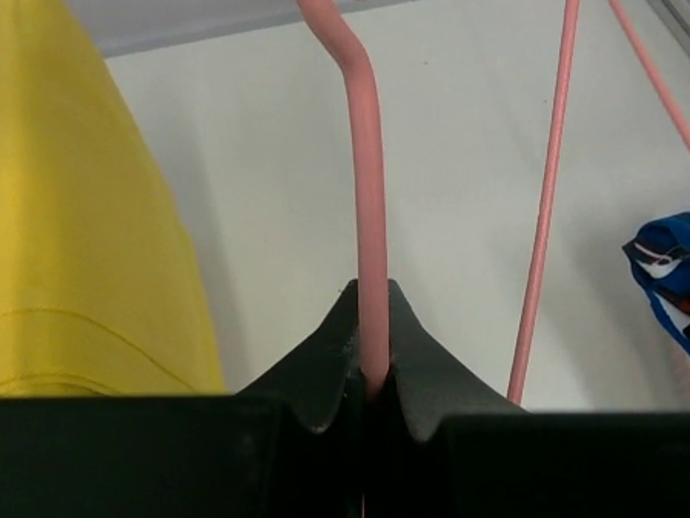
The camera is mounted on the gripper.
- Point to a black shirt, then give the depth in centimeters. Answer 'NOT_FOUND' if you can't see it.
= NOT_FOUND
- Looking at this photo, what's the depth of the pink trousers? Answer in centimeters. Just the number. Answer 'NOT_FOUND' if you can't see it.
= NOT_FOUND
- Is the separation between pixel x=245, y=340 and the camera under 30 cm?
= No.
